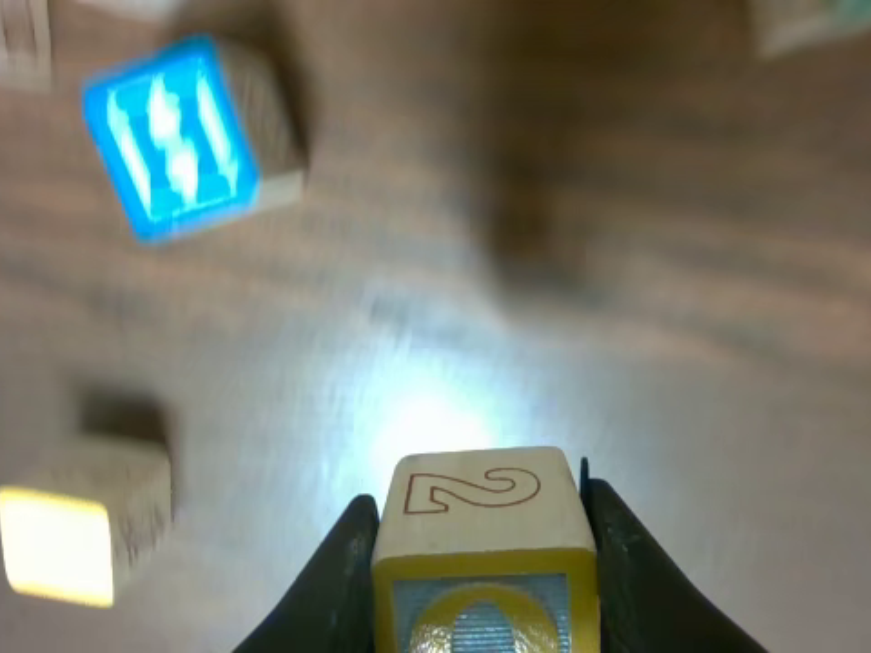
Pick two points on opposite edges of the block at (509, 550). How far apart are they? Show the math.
Real size ≈ 2.8 cm
Edges: (374, 550), (594, 550)
Size in pixels = 594 - 374 = 220 px
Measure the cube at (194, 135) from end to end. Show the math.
Real size ≈ 4.1 cm
Edges: (106, 165), (284, 106)
Size in pixels = √((284 - 106)² + (165 - 106)²) = 188 px
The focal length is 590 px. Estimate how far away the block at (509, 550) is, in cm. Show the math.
Depth = focal length · real size / size in pixels = 590 · 2.8 / 220 = 7.5 cm
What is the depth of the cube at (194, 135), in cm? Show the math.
Depth = focal length · real size / size in pixels = 590 · 4.1 / 188 = 12.9 cm
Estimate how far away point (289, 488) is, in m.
0.178
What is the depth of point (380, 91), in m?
0.142
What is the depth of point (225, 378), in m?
0.168
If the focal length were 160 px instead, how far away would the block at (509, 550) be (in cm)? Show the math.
Depth = focal length · real size / size in pixels = 160 · 2.8 / 220 = 2.0 cm
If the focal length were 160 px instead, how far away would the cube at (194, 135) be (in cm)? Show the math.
Depth = focal length · real size / size in pixels = 160 · 4.1 / 188 = 3.5 cm
